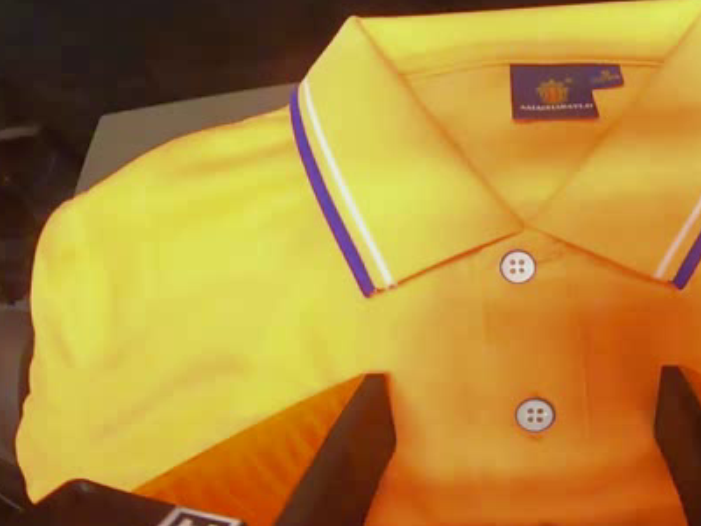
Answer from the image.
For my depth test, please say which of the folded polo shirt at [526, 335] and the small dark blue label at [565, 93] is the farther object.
The small dark blue label
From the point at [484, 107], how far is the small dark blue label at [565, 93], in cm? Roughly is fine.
3 cm
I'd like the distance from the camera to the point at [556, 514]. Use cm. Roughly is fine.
11 cm
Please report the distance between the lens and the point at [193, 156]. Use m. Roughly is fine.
0.20 m
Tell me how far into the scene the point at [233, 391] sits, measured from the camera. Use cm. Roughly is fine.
15 cm
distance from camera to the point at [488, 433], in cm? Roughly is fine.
13 cm
